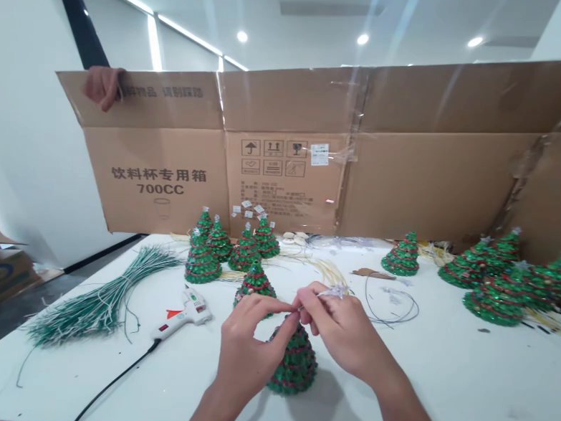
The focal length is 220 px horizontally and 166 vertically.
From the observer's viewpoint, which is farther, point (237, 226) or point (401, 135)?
point (237, 226)

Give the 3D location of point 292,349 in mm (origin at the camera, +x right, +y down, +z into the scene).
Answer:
(18, 268, 335)

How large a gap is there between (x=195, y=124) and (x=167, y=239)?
52.1cm

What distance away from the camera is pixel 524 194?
0.655 meters

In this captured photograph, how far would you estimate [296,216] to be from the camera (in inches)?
30.26

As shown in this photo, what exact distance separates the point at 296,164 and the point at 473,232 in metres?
0.655

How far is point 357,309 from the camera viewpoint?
0.271m

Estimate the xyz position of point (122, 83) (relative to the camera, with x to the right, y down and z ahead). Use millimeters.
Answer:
(-438, -468, 600)

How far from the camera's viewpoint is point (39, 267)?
1597 millimetres

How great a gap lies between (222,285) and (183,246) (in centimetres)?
27.2

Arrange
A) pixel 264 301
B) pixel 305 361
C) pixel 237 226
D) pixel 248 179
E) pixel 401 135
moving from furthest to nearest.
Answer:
pixel 237 226 > pixel 248 179 > pixel 401 135 > pixel 305 361 > pixel 264 301

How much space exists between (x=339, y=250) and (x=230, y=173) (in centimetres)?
51.8

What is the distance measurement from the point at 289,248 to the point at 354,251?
9.10 inches

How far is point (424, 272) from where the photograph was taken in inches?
27.26

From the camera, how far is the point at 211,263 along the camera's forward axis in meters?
0.611

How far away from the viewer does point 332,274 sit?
659 millimetres

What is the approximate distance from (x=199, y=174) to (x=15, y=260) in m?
1.595

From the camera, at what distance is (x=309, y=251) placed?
77.1 centimetres

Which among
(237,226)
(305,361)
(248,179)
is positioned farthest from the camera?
(237,226)

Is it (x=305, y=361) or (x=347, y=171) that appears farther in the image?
(x=347, y=171)

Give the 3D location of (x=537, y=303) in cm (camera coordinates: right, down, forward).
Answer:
(62.8, 29.9, 56.6)

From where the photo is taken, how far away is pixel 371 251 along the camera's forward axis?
0.807m

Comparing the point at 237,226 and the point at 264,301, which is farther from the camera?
the point at 237,226
